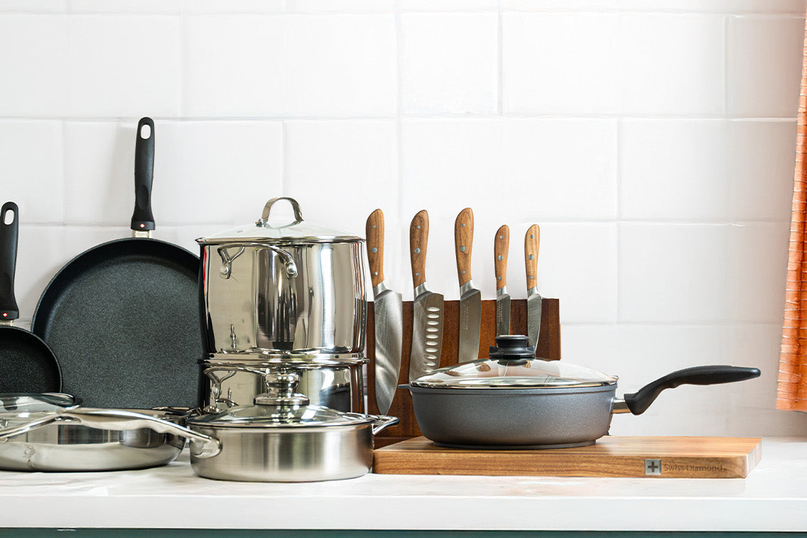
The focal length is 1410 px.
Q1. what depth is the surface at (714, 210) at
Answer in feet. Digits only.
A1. 7

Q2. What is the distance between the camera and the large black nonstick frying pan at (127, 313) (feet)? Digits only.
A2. 7

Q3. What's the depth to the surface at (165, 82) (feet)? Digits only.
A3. 7

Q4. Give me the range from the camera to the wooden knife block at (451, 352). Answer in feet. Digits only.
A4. 7

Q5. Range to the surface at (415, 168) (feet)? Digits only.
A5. 7

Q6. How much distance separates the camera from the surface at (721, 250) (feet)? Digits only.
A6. 7

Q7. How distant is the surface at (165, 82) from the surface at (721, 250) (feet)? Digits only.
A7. 3

